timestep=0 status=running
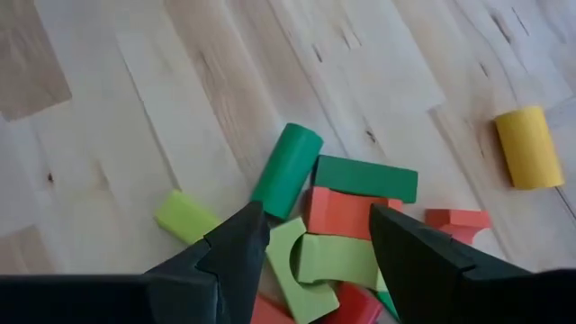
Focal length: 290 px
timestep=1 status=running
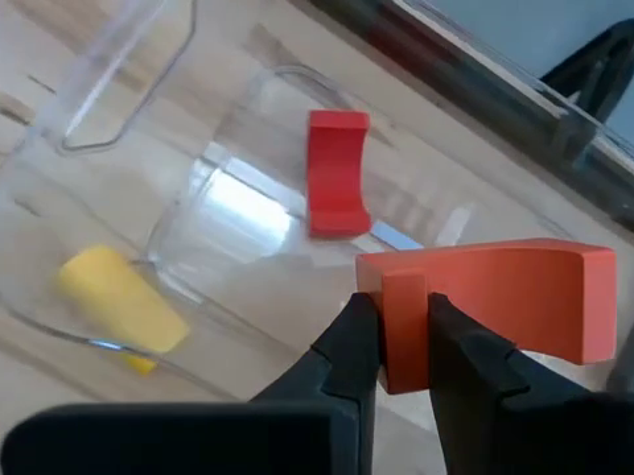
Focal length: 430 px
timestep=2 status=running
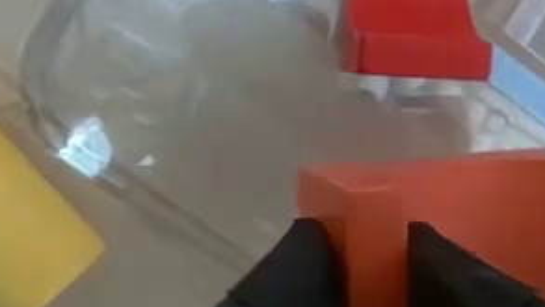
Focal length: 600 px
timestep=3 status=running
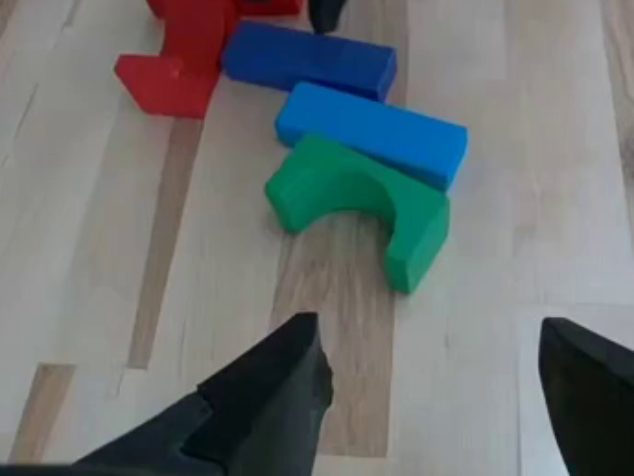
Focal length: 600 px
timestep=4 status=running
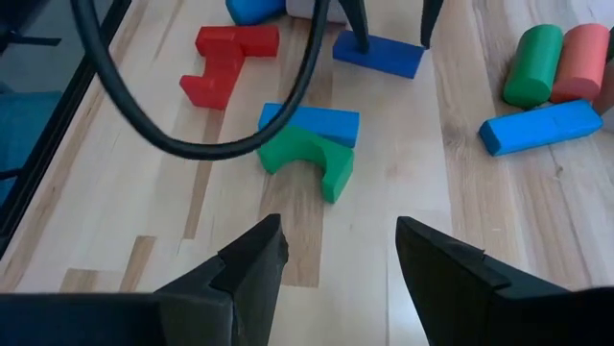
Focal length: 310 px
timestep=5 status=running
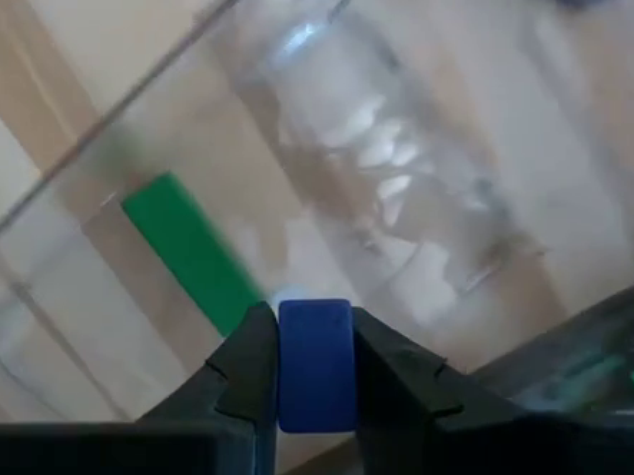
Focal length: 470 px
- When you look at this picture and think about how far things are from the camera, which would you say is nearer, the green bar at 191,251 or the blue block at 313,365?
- the blue block
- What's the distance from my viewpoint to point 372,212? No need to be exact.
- ~9 in
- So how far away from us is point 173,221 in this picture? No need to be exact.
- ~7 in
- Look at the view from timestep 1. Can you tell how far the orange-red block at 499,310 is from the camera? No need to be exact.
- ~4 in
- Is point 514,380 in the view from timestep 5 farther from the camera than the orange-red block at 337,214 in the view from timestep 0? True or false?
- true
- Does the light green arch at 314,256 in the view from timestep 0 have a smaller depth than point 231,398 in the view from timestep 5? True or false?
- false
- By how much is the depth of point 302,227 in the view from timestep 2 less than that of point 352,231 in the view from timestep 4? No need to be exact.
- 4 in
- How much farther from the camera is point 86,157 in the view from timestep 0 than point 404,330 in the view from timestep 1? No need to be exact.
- 4 in
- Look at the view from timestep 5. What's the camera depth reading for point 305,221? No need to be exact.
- ~8 in
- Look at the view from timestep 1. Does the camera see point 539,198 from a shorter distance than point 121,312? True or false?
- false
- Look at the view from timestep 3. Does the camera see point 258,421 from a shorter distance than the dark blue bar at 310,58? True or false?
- true
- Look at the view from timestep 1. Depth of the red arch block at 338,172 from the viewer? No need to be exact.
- ~9 in
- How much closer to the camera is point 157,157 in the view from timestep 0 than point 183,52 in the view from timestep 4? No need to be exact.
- 4 in
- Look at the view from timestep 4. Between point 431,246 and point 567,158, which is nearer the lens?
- point 431,246
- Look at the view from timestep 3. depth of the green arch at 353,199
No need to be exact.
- ~9 in
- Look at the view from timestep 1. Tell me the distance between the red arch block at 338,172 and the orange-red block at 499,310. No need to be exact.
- ~5 in
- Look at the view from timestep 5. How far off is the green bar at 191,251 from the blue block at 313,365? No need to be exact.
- ~5 in
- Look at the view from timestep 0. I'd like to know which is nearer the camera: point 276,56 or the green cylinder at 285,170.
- the green cylinder at 285,170
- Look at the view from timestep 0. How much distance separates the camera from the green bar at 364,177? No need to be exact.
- ~8 in
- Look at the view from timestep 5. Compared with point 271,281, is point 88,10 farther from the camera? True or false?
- false
